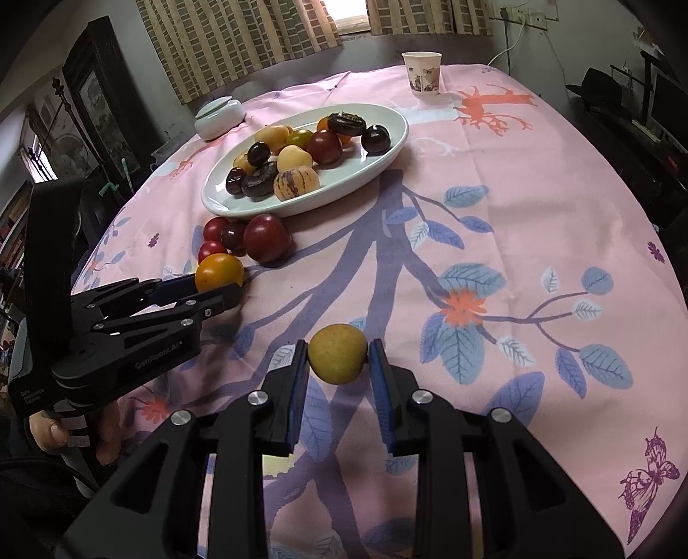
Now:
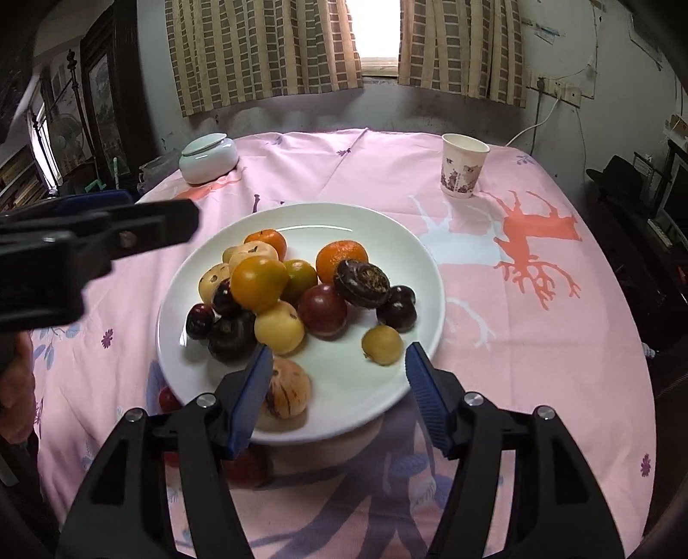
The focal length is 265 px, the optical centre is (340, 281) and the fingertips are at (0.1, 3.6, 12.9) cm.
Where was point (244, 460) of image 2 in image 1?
[270, 222]
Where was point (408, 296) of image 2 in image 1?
[382, 130]
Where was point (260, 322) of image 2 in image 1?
[280, 155]
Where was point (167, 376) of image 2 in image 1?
[214, 211]
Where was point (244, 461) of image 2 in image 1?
[271, 222]
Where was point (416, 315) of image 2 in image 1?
[390, 140]
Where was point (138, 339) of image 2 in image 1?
[182, 224]
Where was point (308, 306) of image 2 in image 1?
[313, 144]
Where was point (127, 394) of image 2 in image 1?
[174, 255]
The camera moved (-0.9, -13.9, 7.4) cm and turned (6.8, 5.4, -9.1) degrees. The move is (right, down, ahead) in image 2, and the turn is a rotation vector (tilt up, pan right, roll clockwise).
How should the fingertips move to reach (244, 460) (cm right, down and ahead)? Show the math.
Match in image 1: (270, 222)
Lens distortion: too large to triangulate
Depth: about 12.3 cm
Right of the camera: about -5.7 cm
Down from the camera: about 10.6 cm
Offset = (right, down, depth) - fingertips = (-5.7, 10.6, 12.3) - (0.1, 3.6, 12.9) = (-5.8, 7.0, -0.6) cm
Between the fingers? no
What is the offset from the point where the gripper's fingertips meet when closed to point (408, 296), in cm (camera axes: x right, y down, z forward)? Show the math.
Match in image 1: (382, 130)
Lens distortion: too large to triangulate
Depth: about 19.8 cm
Right of the camera = (x - centre x) * depth / focal length = (408 - 340) * 19.8 / 265 = 5.1 cm
Down from the camera = (y - centre y) * depth / focal length = (296 - 281) * 19.8 / 265 = 1.1 cm
Offset = (right, down, depth) - fingertips = (5.1, 1.1, 19.8) - (0.1, 3.6, 12.9) = (5.0, -2.5, 6.9) cm
Between the fingers? no
